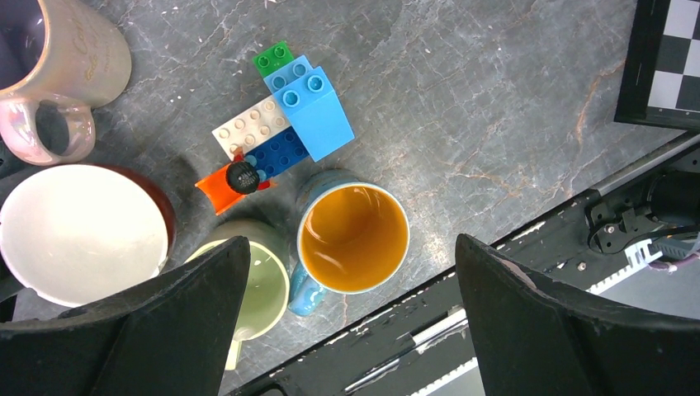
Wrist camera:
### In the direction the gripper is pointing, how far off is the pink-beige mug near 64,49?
13.3 cm

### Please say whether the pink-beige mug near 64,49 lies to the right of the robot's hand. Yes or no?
no

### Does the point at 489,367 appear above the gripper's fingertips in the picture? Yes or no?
no

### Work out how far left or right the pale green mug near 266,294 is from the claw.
7.9 cm left

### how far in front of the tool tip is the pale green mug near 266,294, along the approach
5.8 cm

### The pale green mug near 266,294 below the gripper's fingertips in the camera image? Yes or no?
yes

